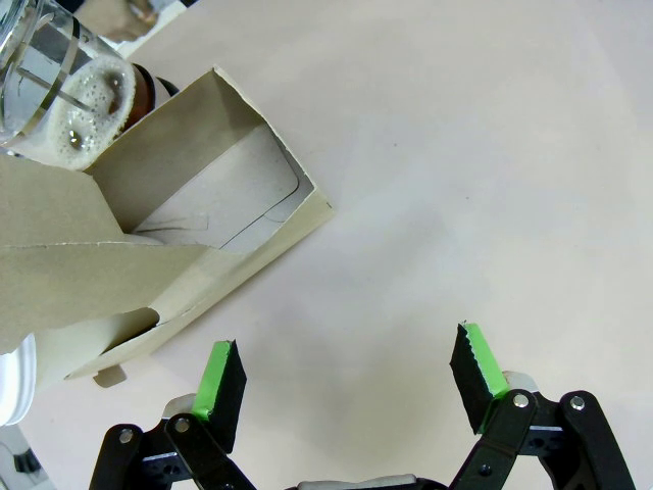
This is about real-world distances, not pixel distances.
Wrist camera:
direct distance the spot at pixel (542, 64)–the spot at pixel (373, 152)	6.1 inches
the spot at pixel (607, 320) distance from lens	8.3 inches
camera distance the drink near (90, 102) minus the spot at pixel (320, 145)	-3.5 inches
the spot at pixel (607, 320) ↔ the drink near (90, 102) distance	14.0 inches
